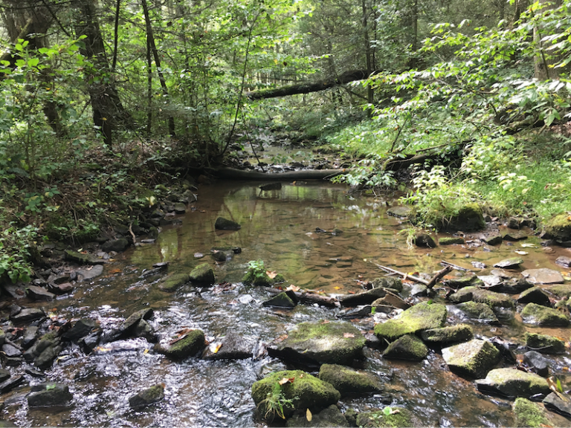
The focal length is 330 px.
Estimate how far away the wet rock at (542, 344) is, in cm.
325.4
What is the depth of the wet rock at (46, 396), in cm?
280.3
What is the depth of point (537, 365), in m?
3.033
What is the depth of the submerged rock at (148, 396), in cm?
281.6
